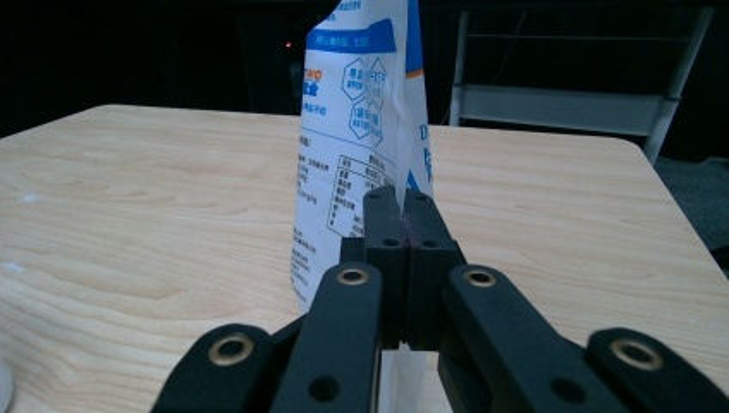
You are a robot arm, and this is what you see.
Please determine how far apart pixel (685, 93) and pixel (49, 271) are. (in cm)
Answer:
189.3 centimeters
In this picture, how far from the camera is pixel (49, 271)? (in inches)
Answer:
10.6 inches
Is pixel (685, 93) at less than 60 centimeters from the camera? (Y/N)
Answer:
N
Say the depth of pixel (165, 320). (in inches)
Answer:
8.7 inches
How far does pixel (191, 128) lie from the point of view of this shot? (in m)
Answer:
0.512 meters
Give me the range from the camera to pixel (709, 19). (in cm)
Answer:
117.5 centimeters
